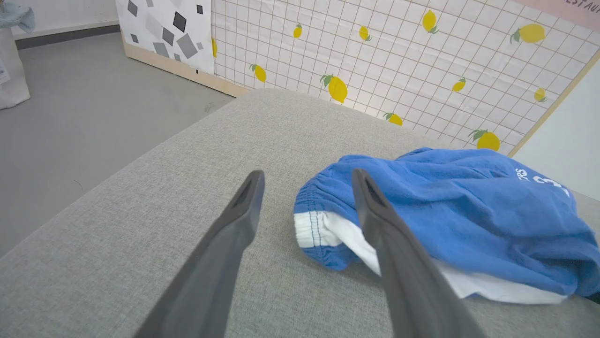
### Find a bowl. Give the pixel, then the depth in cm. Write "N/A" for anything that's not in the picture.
N/A

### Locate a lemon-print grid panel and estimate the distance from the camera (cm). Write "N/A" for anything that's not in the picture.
(x=375, y=61), 80cm

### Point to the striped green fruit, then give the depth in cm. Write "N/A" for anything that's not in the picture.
N/A

